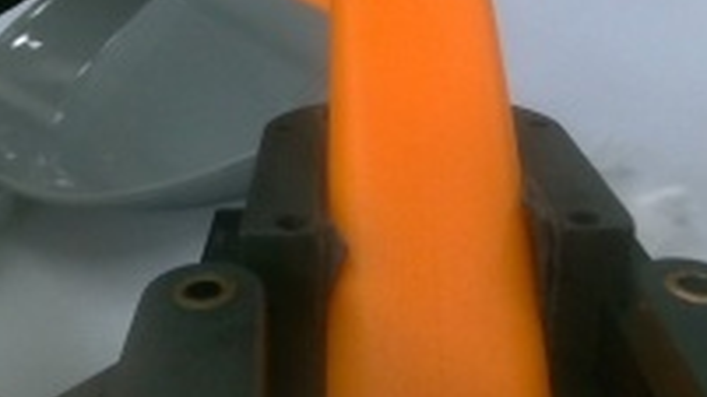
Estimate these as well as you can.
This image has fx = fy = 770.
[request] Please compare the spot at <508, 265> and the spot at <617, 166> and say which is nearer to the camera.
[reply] The spot at <508, 265>
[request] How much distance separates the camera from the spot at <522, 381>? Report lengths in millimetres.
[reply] Approximately 72 millimeters
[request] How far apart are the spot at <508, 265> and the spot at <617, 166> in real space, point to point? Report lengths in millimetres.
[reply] Approximately 157 millimeters
